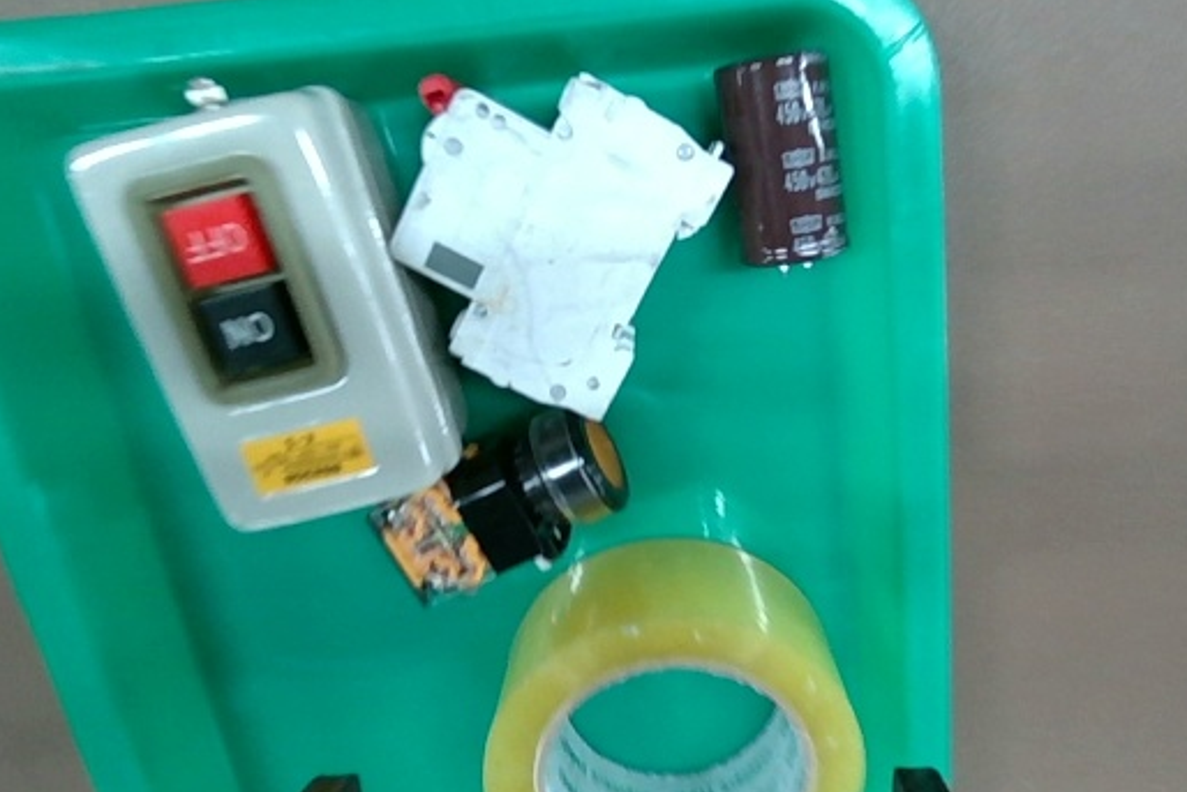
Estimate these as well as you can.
(1) To reach where the green plastic tray @ column 232, row 666 sits, must the switch box @ column 236, row 220 move closer to the camera or farther from the camera?
Solution: farther
(2) Based on the image, is the switch box @ column 236, row 220 more than 3cm across?
Solution: Yep.
(3) Ignoring left and right, is the green plastic tray @ column 232, row 666 up or down from the switch box @ column 236, row 220 in the picture?
Solution: down
(4) Would the green plastic tray @ column 232, row 666 have to shift to the right or to the left to be centred horizontally in the shot?
Solution: right
